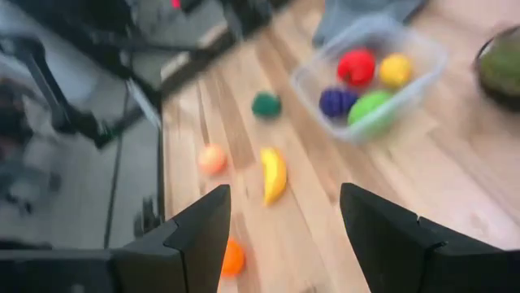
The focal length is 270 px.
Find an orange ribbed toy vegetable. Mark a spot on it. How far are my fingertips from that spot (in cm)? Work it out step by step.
Where the fingertips would meet: pixel (287, 193), depth: about 10.9 cm
Orange ribbed toy vegetable: pixel (233, 256), depth: about 37.9 cm
Ahead = object depth - fingertip depth = 37.9 - 10.9 = 27.0 cm
Right of the fingertips: about -5.1 cm
Down from the fingertips: about 13.7 cm
Straight-line distance = sqrt(ahead^2 + right^2 + down^2) = sqrt(27.0^2 + (-5.1)^2 + 13.7^2) = 30.7 cm
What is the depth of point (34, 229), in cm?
274.2
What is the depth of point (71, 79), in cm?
351.8
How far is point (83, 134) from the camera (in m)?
0.809
